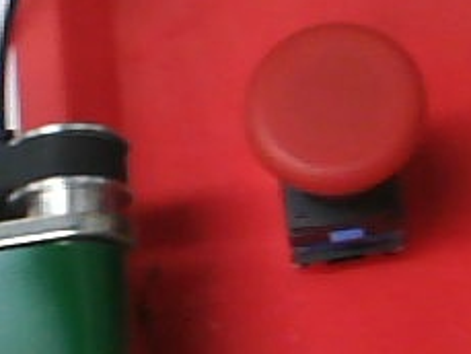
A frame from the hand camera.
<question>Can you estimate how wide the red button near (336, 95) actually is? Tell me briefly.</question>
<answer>3.6 cm</answer>
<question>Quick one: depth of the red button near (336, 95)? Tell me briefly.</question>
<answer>21.1 cm, roughly.</answer>
